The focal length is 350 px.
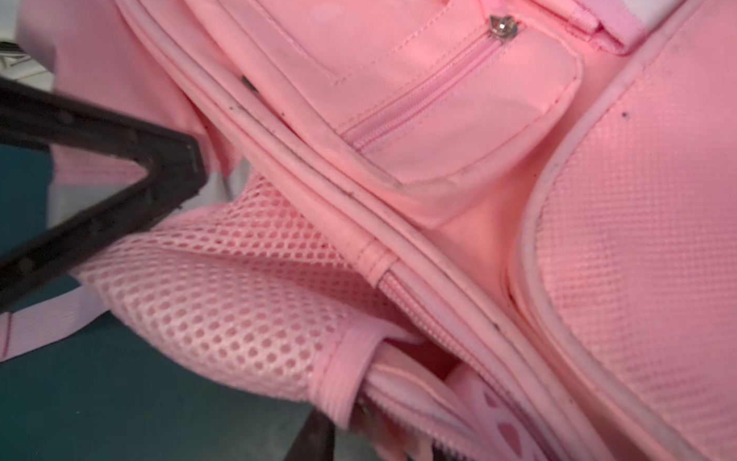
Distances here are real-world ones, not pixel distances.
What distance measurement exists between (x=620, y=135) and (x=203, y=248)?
0.133 m

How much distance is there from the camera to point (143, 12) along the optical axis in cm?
12.0

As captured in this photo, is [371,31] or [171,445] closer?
[371,31]

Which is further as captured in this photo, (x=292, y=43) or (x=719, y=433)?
(x=292, y=43)

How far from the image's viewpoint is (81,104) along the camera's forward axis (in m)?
0.092

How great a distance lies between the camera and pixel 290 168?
10.6 cm

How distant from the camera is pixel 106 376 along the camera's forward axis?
0.190m

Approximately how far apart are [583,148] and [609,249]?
3.1 centimetres

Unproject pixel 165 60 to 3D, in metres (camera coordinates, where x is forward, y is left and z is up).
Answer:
(0.114, 0.065, 0.051)

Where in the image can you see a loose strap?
(33,327)

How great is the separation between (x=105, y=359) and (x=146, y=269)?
141mm

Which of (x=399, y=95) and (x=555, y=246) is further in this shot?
(x=399, y=95)

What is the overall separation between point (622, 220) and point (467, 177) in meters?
0.046

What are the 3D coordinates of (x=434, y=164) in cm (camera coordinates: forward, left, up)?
(11.1, -2.1, 2.0)

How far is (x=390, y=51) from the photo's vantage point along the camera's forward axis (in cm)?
13.4

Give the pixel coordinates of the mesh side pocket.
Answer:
(229, 295)

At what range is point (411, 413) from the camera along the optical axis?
7.4 centimetres

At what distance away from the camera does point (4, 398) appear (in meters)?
0.195

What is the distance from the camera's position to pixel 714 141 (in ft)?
0.365
